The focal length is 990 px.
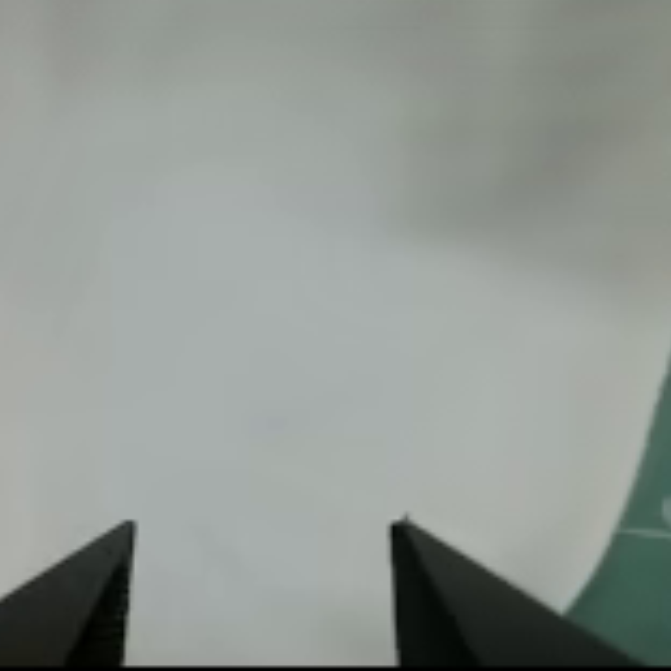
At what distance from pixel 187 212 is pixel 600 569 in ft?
0.42

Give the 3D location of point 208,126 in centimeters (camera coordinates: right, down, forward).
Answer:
(-3.0, -4.9, 22.9)

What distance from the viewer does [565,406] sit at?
214mm

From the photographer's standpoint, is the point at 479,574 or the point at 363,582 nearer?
the point at 479,574

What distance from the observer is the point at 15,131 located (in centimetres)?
26.3

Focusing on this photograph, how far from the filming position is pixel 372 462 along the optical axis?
0.820ft

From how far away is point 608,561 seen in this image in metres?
0.23

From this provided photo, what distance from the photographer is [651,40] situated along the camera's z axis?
17.3 centimetres

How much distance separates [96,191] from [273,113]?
0.06m

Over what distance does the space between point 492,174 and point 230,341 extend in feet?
0.29

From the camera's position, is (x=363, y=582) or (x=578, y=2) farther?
(x=363, y=582)

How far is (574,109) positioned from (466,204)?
3.0cm

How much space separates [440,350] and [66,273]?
116 mm

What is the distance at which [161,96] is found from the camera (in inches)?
9.16

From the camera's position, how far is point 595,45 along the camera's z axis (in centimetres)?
17.8

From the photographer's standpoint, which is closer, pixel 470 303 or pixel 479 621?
pixel 479 621

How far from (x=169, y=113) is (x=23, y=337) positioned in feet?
0.34

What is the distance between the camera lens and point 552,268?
20.1cm

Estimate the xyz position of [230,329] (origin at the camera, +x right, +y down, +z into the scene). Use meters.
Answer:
(-0.027, -0.002, 0.255)

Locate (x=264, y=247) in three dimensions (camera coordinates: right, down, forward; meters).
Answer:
(-0.017, -0.021, 0.238)

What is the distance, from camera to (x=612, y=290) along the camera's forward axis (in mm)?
197
